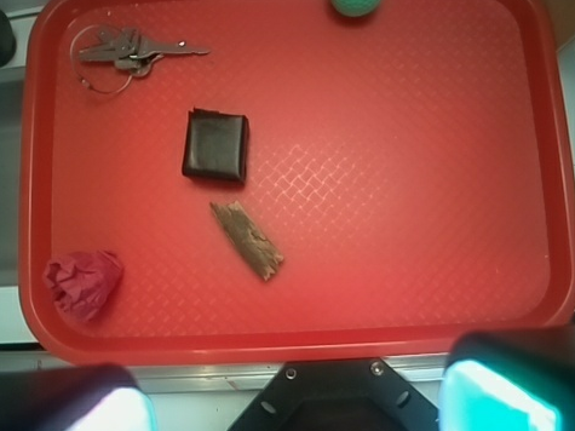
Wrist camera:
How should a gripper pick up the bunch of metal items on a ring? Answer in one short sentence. Grip the ring or one of the keys firmly and lift slowly so the rest can dangle without snagging.
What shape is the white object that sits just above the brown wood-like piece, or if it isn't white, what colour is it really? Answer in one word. Black
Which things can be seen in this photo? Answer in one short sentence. There is a red tray with keys on a ring, a black square object, a brown wood-like piece, a crumpled pinkish-red item and part of a green object.
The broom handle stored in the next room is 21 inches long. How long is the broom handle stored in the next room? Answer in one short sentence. The broom handle is 21 inches long.
How far are the tray near x=420, y=172 and the silver keys near x=130, y=49 from each other, in centimeters? Reply in plain English. The distance of the tray near x=420, y=172 from the silver keys near x=130, y=49 is about 24.0 cm.
What's the depth of the spot at pixel x=472, y=53 in this frame, in centimeters? Reply in plain English. The spot at pixel x=472, y=53 is at a depth of 31.7 cm.
depth of the tray near x=420, y=172
Measure in centimeters. Reply in plain English. From the lens, the tray near x=420, y=172 is about 30.1 cm away.
